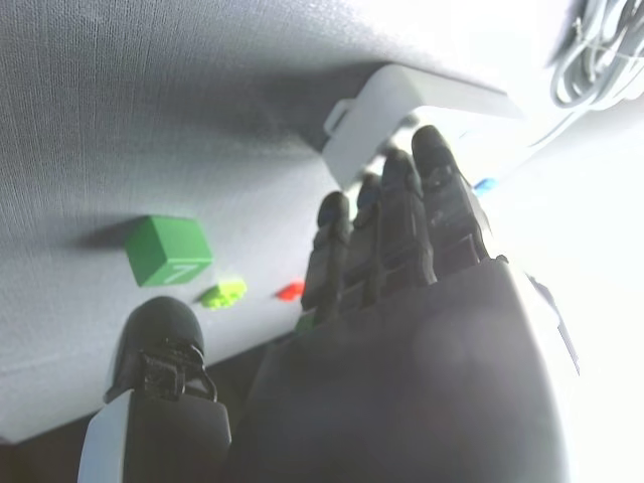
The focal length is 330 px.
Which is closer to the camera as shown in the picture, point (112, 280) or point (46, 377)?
point (112, 280)

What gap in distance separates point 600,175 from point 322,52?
50.4 centimetres

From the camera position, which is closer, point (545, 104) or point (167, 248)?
point (167, 248)

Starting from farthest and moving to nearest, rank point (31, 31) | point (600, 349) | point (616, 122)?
point (600, 349) → point (616, 122) → point (31, 31)

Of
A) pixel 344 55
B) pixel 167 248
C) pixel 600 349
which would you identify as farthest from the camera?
pixel 600 349

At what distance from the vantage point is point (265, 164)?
184 mm

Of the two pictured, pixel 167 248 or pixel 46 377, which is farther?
pixel 46 377

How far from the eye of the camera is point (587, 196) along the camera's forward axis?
0.490 m

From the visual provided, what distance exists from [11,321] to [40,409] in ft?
0.935

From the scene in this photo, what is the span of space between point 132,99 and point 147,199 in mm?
61

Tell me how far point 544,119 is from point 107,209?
1.258ft

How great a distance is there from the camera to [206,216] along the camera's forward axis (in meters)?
0.202

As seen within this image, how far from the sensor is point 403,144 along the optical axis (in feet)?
0.551

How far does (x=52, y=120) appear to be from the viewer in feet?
0.349

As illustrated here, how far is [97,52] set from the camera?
95mm

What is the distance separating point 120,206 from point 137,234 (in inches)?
0.97

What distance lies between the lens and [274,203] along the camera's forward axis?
22.7cm

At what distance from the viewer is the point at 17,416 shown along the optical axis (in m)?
0.366

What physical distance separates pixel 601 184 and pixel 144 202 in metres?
0.573

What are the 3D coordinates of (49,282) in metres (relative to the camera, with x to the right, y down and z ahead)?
(-0.165, 0.018, 0.183)

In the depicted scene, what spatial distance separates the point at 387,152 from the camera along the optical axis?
16.6cm

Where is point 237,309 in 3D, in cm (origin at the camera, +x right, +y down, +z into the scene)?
(-13.2, 7.6, 42.2)

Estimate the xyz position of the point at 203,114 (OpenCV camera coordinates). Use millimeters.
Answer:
(-56, -56, 134)
